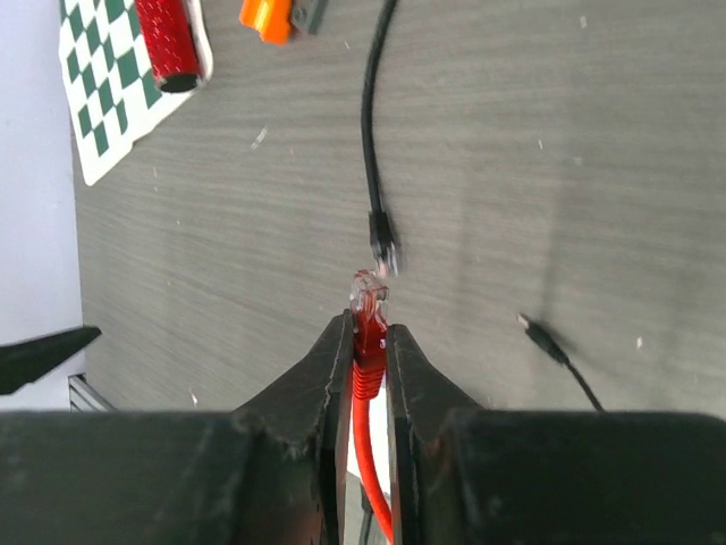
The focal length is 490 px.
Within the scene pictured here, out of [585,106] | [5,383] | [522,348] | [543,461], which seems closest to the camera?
[543,461]

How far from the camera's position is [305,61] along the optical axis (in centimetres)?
35.3

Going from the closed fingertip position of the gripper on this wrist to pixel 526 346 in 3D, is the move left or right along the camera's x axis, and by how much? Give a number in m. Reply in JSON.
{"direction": "right", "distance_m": 0.087}

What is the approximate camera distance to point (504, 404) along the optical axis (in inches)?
10.93

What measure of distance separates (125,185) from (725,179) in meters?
0.578

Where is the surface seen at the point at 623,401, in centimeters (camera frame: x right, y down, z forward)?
(12.7, 6.3, 23.3)

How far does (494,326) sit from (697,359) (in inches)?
3.90

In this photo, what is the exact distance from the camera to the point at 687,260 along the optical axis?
20.8cm

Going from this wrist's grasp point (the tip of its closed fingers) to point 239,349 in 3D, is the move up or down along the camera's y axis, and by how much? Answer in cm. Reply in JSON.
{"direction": "down", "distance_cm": 5.3}

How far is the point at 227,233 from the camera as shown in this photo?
1.472 feet

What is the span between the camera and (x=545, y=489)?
30 millimetres

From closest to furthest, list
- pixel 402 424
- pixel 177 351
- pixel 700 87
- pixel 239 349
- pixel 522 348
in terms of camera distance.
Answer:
1. pixel 402 424
2. pixel 700 87
3. pixel 522 348
4. pixel 239 349
5. pixel 177 351

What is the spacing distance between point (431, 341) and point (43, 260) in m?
0.668

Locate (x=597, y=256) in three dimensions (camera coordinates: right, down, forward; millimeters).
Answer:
(114, -8, 234)

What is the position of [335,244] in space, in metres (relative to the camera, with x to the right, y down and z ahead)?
(-0.020, -0.020, 0.356)

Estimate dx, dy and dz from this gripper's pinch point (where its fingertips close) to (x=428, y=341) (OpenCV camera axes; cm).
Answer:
(3.9, 2.6, 16.0)

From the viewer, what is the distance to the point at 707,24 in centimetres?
19.3

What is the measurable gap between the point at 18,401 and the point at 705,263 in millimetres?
888

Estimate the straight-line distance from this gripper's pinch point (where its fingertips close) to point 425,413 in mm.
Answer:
73

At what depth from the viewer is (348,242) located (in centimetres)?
34.6

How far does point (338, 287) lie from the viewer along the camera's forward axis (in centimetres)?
35.9

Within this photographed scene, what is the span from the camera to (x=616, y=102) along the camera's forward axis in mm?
219

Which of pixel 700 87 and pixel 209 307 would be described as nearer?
pixel 700 87

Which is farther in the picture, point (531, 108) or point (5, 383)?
point (5, 383)

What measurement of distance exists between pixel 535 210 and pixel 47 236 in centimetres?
73.1

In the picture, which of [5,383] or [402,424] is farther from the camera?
[5,383]

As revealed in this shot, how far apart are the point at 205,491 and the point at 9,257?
0.824 meters
